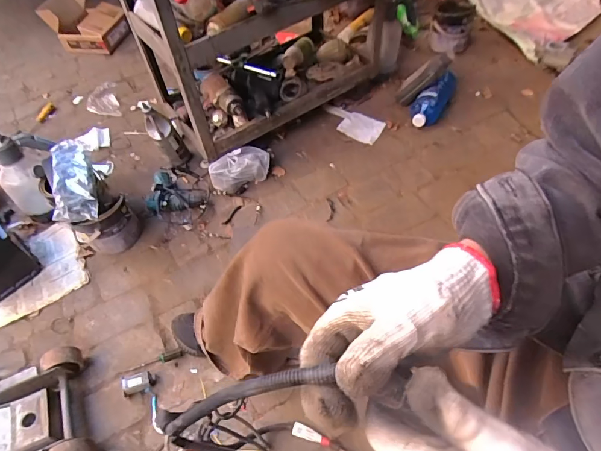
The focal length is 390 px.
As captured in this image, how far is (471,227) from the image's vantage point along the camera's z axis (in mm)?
328

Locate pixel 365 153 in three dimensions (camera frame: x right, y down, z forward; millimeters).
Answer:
(207, -230, 1290)

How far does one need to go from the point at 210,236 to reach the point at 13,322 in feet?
1.806

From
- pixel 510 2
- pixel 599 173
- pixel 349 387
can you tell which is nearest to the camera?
pixel 349 387

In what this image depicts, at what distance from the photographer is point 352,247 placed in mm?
490

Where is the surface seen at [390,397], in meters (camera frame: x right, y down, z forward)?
(0.053, 0.102, 0.230)

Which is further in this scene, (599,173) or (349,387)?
(599,173)

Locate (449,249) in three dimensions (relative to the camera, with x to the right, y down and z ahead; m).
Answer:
(0.109, 0.018, 0.295)

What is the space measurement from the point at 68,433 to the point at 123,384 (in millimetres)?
139

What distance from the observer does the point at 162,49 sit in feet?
3.004

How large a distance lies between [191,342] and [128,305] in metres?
0.216

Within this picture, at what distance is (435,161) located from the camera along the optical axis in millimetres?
1262

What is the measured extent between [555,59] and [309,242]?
1.527m

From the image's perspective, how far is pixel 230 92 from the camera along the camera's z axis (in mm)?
1143

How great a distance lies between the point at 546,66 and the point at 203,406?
175.6 cm

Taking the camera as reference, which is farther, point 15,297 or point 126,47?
point 126,47

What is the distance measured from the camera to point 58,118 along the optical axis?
4.402ft

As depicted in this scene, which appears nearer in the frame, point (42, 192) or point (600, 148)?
point (600, 148)

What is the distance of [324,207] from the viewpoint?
115.7cm

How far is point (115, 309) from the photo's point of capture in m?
0.967

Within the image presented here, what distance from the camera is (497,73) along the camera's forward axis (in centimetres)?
156.2

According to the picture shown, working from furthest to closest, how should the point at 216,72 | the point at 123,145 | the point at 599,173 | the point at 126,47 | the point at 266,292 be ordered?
the point at 126,47 > the point at 123,145 > the point at 216,72 > the point at 266,292 > the point at 599,173

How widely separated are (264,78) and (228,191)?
0.388m
